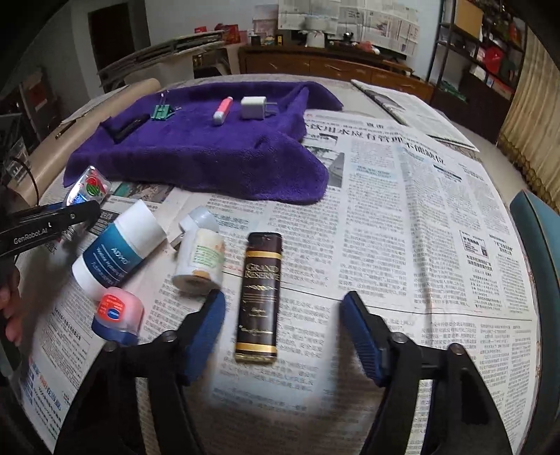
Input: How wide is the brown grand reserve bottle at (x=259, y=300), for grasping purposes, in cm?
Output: 2 cm
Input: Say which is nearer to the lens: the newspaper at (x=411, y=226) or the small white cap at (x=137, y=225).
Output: the small white cap
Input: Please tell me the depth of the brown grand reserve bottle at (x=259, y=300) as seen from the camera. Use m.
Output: 0.11 m
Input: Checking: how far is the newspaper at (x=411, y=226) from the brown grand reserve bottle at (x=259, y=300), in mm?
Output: 130 mm
